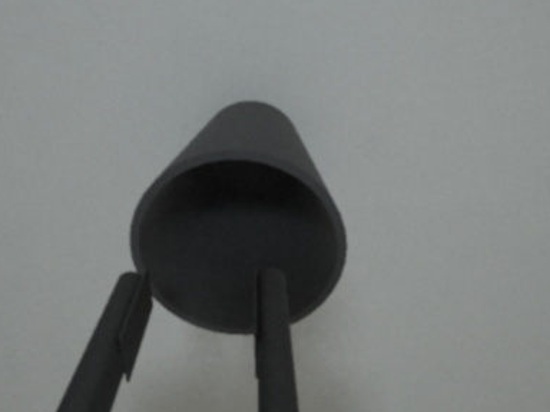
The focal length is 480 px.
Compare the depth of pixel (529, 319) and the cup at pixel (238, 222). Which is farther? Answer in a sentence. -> In this photo, of pixel (529, 319) and the cup at pixel (238, 222), the more distant one is pixel (529, 319).
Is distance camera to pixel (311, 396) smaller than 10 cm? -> No.
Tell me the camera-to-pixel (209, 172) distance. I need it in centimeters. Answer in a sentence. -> Measured from the camera, pixel (209, 172) is 23.8 cm away.
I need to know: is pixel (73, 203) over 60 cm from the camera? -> No.
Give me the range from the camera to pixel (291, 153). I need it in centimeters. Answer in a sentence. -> Pixel (291, 153) has a depth from the camera of 15.4 cm.
